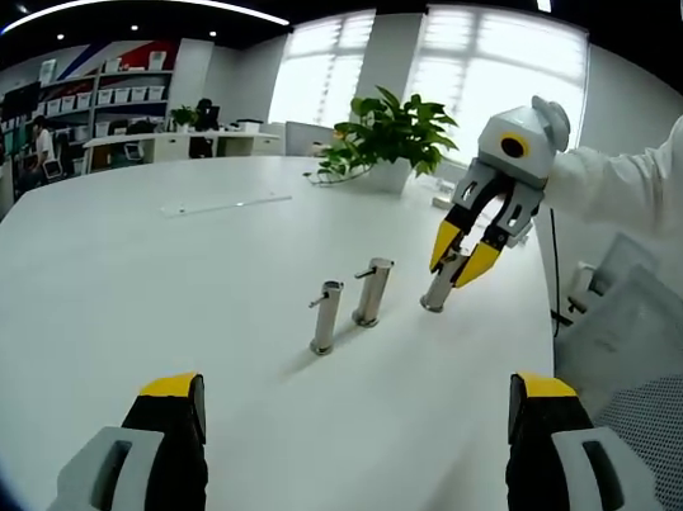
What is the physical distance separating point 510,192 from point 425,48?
298.4 centimetres

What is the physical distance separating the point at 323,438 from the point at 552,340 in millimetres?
330

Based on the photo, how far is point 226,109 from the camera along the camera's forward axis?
4.952 m

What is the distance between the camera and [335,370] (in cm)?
19.6

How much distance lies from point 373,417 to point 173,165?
96.2cm

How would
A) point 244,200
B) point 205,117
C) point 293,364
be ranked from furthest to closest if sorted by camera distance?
point 205,117 → point 244,200 → point 293,364

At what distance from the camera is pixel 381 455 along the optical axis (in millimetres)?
133

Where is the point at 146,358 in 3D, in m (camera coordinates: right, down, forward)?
(-0.152, 0.079, 0.155)

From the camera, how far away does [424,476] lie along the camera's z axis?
0.119m

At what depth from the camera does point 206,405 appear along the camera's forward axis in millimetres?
141

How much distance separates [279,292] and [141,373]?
0.540ft

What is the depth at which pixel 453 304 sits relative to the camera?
31.4cm

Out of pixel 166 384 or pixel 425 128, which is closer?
pixel 166 384

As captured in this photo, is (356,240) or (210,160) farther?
(210,160)

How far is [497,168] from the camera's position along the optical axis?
22.4 cm

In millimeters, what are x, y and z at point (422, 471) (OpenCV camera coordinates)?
(50, 138, 123)

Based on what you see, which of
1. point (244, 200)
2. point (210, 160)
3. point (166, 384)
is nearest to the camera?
point (166, 384)

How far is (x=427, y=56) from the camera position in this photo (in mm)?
2158

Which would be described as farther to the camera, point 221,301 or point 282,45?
point 282,45

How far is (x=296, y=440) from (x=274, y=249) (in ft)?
0.863

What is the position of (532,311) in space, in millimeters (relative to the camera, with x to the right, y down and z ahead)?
(297, 87, 332)

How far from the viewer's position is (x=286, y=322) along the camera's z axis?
23.4cm

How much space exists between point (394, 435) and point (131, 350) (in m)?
0.210
